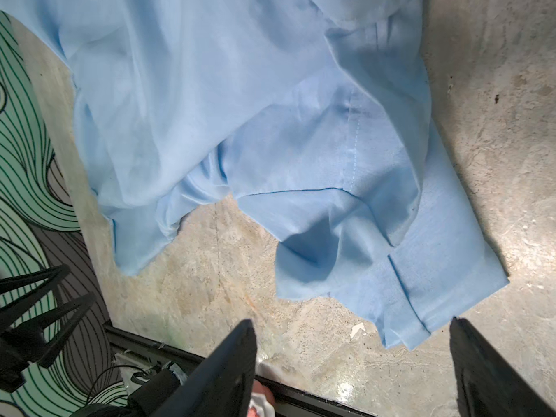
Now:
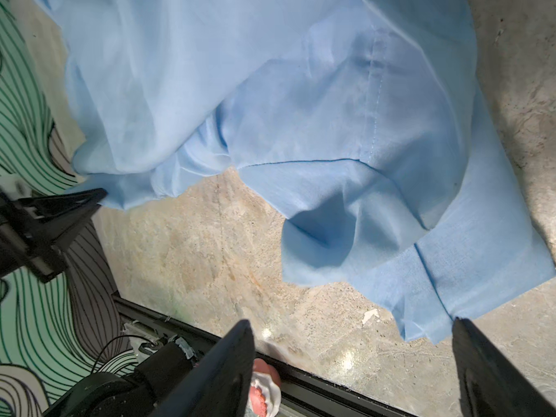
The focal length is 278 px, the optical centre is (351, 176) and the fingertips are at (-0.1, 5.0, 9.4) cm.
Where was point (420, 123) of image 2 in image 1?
[391, 158]
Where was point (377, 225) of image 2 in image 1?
[355, 244]
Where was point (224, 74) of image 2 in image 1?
[225, 120]
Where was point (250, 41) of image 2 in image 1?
[248, 94]
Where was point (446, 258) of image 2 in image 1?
[417, 271]
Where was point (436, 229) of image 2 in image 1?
[406, 247]
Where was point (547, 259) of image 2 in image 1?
[500, 270]
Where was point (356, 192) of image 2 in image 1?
[340, 216]
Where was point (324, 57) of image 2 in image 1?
[311, 104]
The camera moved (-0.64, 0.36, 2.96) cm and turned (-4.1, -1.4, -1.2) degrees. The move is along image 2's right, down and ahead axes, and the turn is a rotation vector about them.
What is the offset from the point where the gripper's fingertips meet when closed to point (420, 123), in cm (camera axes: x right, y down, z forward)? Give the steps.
Same point in image 1: (391, 158)
Lens distortion: small
With the camera's turn undone = (391, 158) rotated by (4.1, 1.4, 1.2) degrees = (399, 139)
Disparity in x = 399 - 420 = -21 px
Pixels from centre = 399 - 351 = 48 px
Depth = (focal length * move right - pixels from centre * move ahead) / disparity = (278 * (-0.64) - 48 * 2.96) / (-21) = (-177.92 - 142.08) / (-21) = -320 / (-21) = 15.2 cm
Right of the camera ~ 3.8 cm
Down from the camera ~ -2.7 cm
Offset = (right, down, depth) - fingertips = (3.8, -2.7, 15.2) - (-0.1, 5.0, 9.4) = (3.9, -7.7, 5.8) cm
If I closed now, would that point be between the fingertips? no
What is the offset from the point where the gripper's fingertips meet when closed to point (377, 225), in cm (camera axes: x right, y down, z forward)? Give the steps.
Same point in image 1: (355, 244)
Lens distortion: small, but non-square pixels can throw off triangulation
Depth by eye ~ 14.4 cm
Right of the camera = (x - centre x) * depth / focal length = (377 - 351) * 14.4 / 278 = 1.3 cm
Down from the camera = (y - centre y) * depth / focal length = (225 - 176) * 14.4 / 278 = 2.5 cm
Offset = (right, down, depth) - fingertips = (1.3, 2.5, 14.4) - (-0.1, 5.0, 9.4) = (1.4, -2.5, 5.0) cm
If I closed now, would that point be between the fingertips? no
